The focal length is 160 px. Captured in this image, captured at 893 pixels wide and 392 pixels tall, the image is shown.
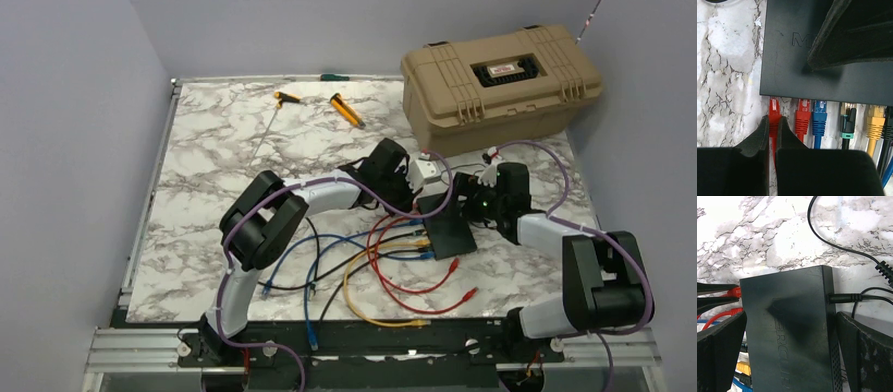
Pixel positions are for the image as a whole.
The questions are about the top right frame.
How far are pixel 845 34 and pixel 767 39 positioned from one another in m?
0.069

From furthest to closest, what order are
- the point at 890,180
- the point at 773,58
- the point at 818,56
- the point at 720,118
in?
1. the point at 890,180
2. the point at 720,118
3. the point at 773,58
4. the point at 818,56

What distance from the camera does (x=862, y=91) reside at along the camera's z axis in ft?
0.479

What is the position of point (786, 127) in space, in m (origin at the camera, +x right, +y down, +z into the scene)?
(-0.006, 0.021, 0.112)

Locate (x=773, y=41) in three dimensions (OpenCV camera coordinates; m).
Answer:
(-0.018, -0.047, 0.133)

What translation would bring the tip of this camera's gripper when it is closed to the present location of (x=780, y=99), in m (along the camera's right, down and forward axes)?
(0.003, -0.019, 0.012)

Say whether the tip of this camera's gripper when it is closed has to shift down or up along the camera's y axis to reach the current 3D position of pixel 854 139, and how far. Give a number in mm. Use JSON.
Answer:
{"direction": "down", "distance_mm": 23}

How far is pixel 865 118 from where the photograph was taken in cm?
17.4

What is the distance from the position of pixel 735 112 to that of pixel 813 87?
0.264 ft

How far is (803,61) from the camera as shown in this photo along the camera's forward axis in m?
0.136

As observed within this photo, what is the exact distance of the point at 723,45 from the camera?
0.499 feet

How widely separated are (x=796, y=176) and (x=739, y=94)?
0.138 metres

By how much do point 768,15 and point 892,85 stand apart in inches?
4.94

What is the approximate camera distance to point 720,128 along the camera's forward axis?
0.154 m

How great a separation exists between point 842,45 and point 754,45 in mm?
94

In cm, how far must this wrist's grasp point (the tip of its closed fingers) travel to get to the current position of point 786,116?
1.7

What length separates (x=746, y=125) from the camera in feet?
0.516

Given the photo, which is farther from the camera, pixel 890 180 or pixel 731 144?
pixel 890 180

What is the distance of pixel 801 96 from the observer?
0.451 feet

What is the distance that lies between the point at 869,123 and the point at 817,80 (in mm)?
71

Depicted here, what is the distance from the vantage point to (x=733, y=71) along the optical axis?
0.154 m

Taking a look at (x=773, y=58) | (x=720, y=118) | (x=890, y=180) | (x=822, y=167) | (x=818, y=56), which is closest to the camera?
(x=822, y=167)

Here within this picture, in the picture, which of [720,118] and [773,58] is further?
[720,118]

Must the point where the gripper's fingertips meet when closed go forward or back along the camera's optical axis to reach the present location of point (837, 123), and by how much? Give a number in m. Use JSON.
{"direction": "forward", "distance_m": 0.022}

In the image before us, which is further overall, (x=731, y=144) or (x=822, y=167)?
(x=731, y=144)

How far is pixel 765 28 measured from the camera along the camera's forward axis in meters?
0.132

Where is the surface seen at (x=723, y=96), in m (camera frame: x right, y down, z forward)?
(-0.071, -0.001, 0.153)
